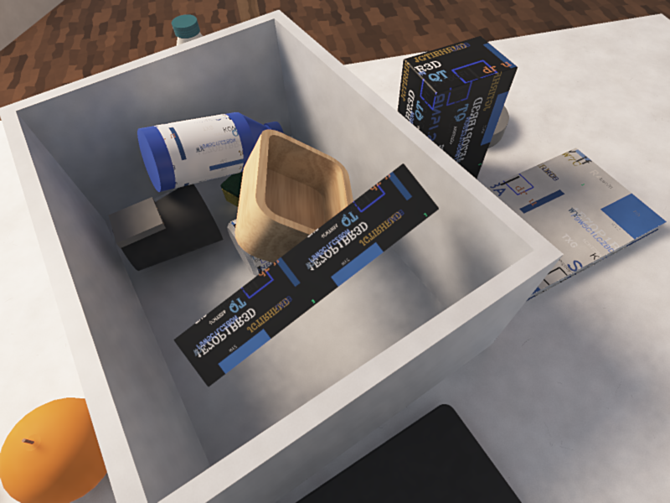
From the lens, the bottle at (199, 148) is about 41.3 centimeters away.
As for the cup at (179, 230) and pixel (54, 450), the farther away is the cup at (179, 230).
Seen from the camera, the box at (457, 97) lies at a depth of 39.2 centimeters.
Measured from the camera, the tray at (290, 194) is 40.9 centimeters away.
In camera coordinates, pixel (106, 119) has a depth of 43.4 centimeters.
In the comparison between pixel (593, 39) and pixel (512, 229), the closer to the camera is pixel (512, 229).
The straight-line distance between the cup at (179, 230) and the box at (457, 97) is 31.1 centimeters.
The camera sees pixel (313, 21) at a depth of 249.9 centimeters.
